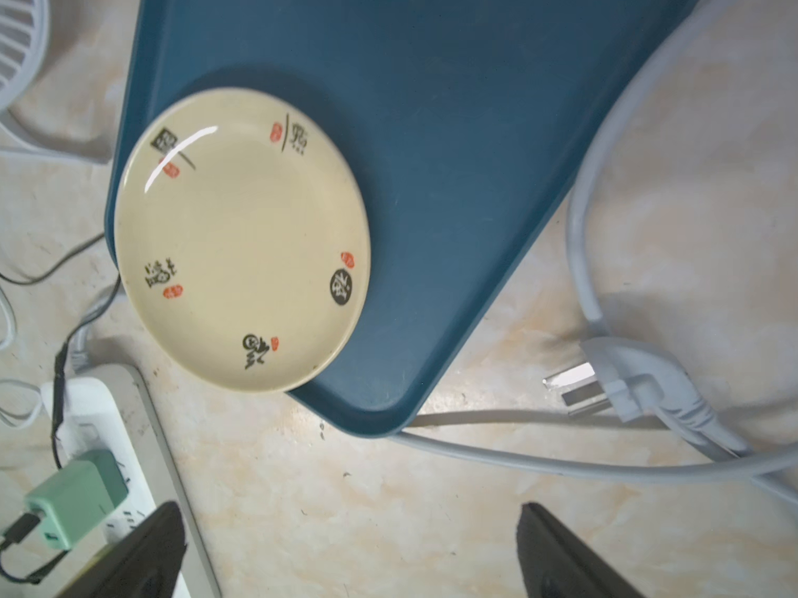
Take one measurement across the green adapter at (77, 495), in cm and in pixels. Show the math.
Actual size ≈ 4.4 cm
Opposite edges: (59, 470), (98, 524)
Size in the image = √((98 - 59)² + (524 - 470)²) = 67 px
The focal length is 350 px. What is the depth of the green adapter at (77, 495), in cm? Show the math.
Depth = focal length × actual size / size in the image = 350 × 4.4 / 67 = 23.0 cm
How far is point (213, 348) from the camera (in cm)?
21.9
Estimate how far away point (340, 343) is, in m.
0.183
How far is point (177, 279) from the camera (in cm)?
21.7
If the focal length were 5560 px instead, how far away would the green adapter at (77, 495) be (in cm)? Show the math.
Depth = focal length × actual size / size in the image = 5560 × 4.4 / 67 = 365.1 cm
